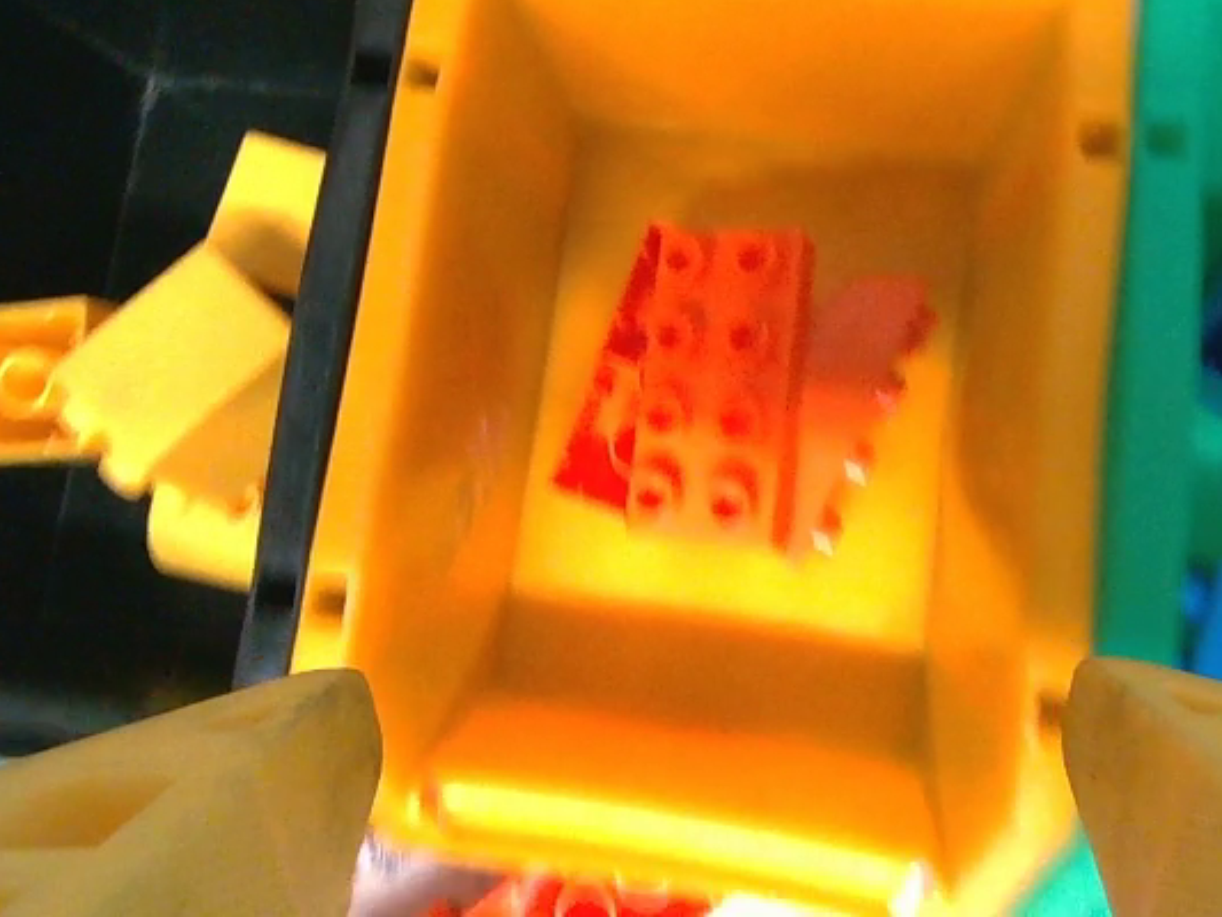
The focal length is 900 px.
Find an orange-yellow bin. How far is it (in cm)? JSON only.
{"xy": [695, 716], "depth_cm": 20.6}
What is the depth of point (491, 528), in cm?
19.5
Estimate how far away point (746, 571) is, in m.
0.211
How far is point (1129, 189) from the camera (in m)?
0.139
